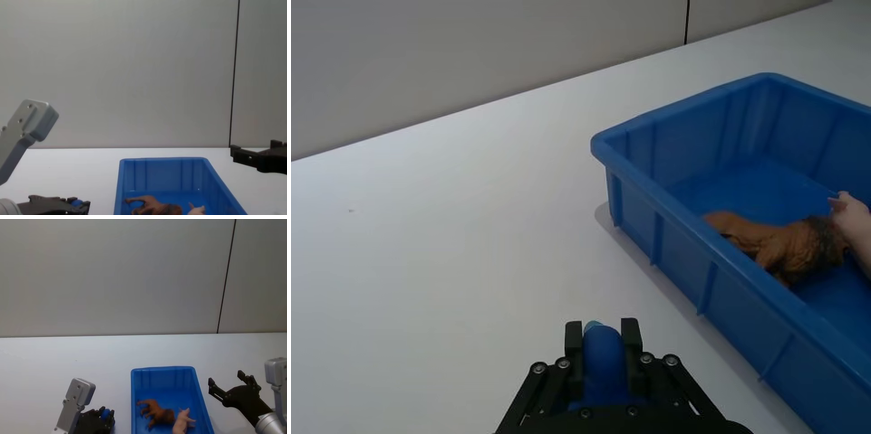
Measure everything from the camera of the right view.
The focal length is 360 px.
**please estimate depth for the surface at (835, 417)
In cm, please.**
Roughly 14.4 centimetres.

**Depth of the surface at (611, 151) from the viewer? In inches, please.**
Roughly 8.4 inches.

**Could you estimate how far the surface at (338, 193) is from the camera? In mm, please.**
Roughly 316 millimetres.

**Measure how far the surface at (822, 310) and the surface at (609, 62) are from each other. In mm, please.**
Roughly 420 millimetres.

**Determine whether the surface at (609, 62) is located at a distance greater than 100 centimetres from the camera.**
No.

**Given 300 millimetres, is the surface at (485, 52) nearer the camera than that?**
No.

